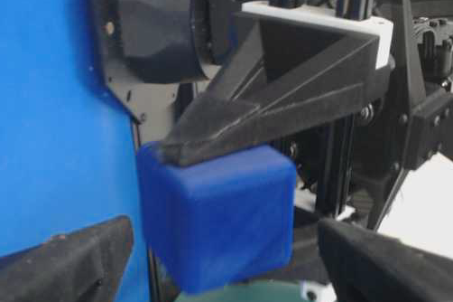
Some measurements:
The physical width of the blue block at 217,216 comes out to 47 millimeters.
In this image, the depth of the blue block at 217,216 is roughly 163 millimeters.
